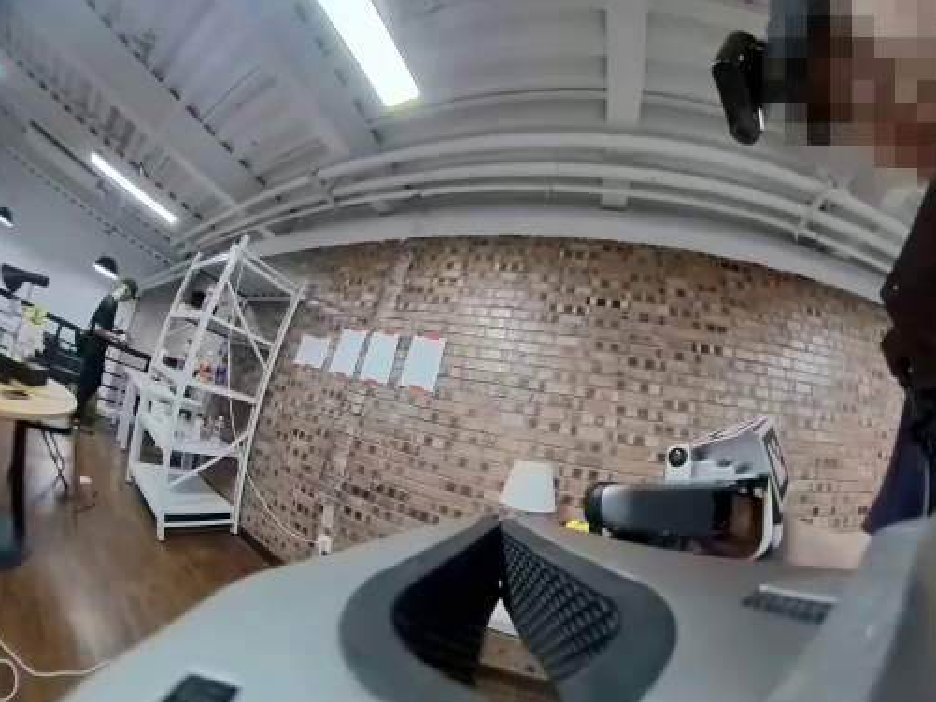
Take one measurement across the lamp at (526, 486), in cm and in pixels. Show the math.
True span ≈ 19.5 cm
Endpoints: (504, 484), (556, 489)
Apparent span = √((556 − 504)² + (489 − 484)²) = 52 px
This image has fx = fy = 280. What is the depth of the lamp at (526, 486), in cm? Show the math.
Depth = focal length × true span ÷ apparent span = 280 × 19.5 ÷ 52 = 105.0 cm
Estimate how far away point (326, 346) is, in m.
1.724
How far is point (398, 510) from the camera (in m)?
1.291
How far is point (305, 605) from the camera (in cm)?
4.1
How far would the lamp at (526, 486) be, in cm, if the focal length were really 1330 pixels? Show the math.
Depth = focal length × true span ÷ apparent span = 1330 × 19.5 ÷ 52 = 498.8 cm
